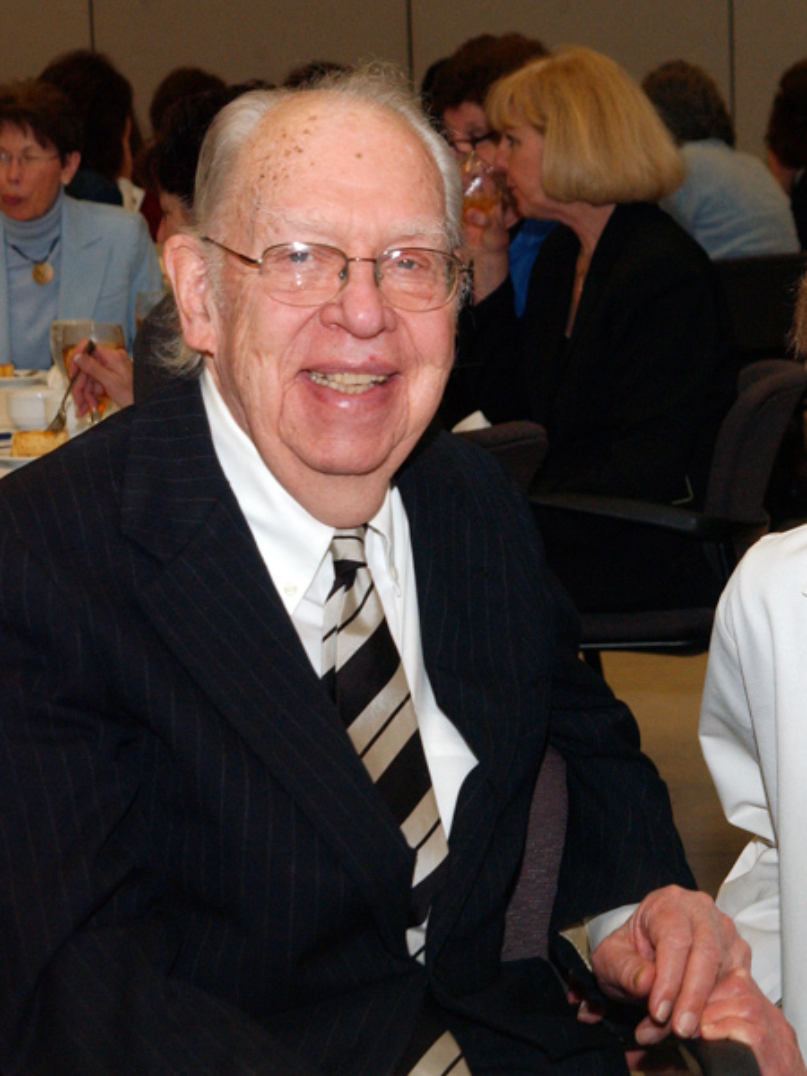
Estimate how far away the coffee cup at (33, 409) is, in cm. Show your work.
Opposite edges: (7, 408), (57, 408)
Actual span ≈ 11.2 cm
Span in the image = 57 - 7 = 50 px
Focal length ≈ 1530 px
Distance from the camera = focal length * actual span / span in the image = 1530 * 11.2 / 50 = 342.7 cm
